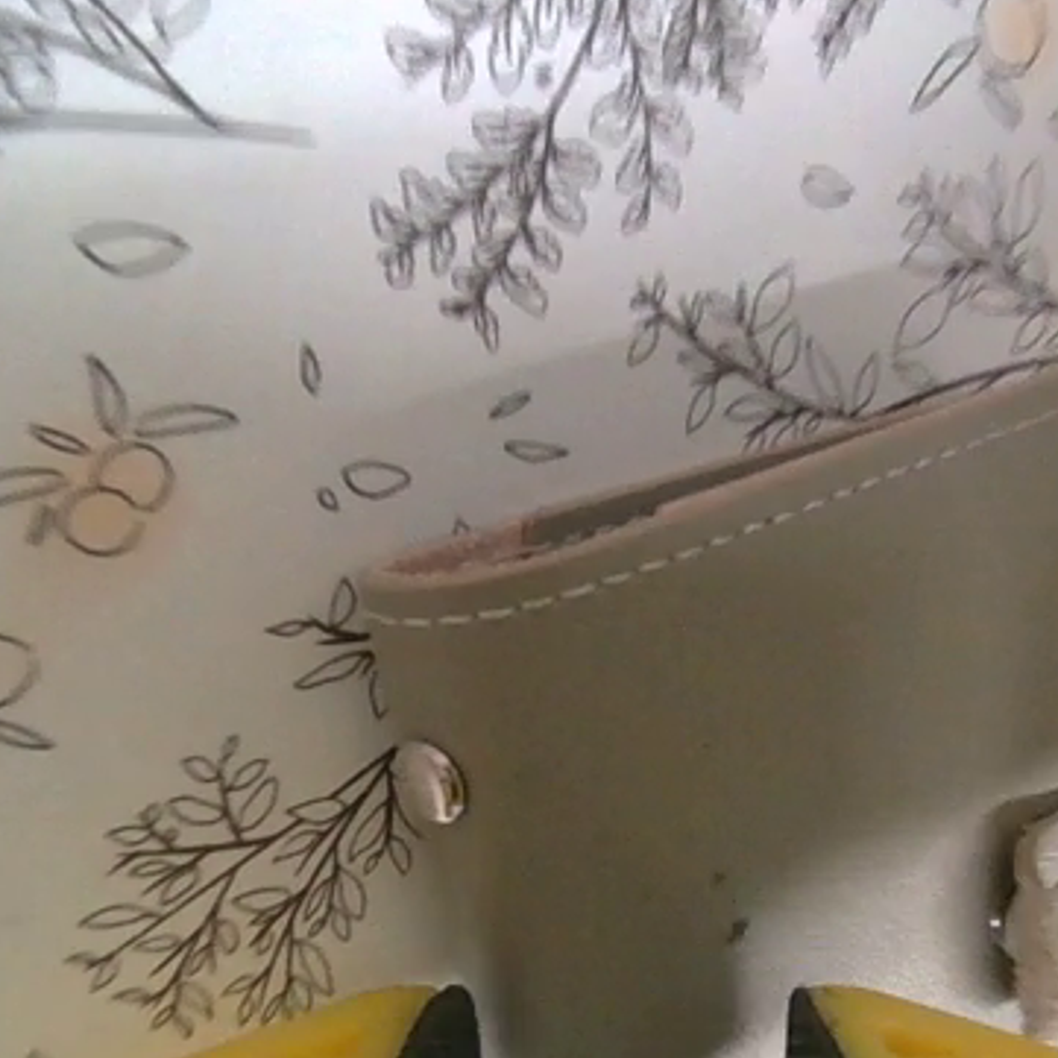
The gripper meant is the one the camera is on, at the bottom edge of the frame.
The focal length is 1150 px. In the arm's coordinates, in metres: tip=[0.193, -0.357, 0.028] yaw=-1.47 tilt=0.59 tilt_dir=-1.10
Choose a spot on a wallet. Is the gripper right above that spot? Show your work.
Wallet: at (763, 722)
Spot straight below the gripper: (624, 1038)
Offset right in the image ≈ 0.013 m
Offset up in the image ≈ 0.026 m
Image right, in the arm's axes = (cos(yaw), sin(yaw)) = (cos(-1.47), sin(-1.47)) = (0.101, -0.995)
Image up, in the arm's axes = (-sin(yaw), cos(yaw)) = (0.995, 0.101)
Move = offset right · image right + offset up · image up = 0.013 · (0.101, -0.995) + 0.026 · (0.995, 0.101) = (0.027, -0.010) m
New position = tip + move = (0.193, -0.357) + (0.027, -0.010) = (0.220, -0.367) m
Distance to move = √(0.027² + (-0.010)²) = 0.029 m
Lined up (within 0.02 m)? 0.029 ≥ 0.02, so no
